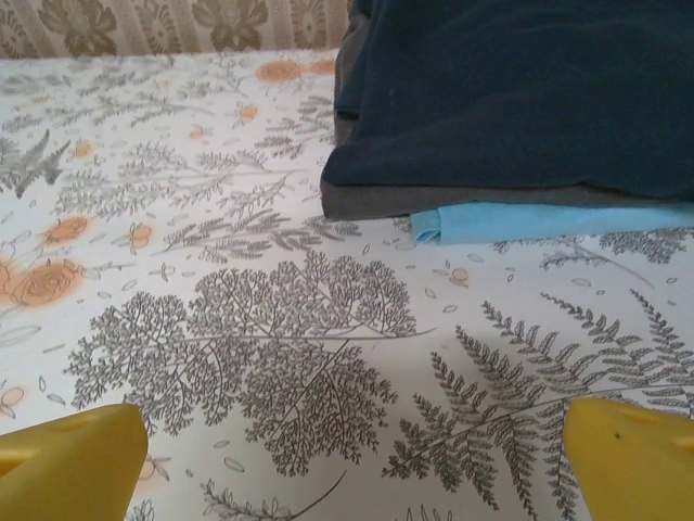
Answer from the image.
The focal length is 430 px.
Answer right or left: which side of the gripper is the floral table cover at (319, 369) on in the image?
Left
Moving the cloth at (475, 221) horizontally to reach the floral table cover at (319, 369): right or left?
Left
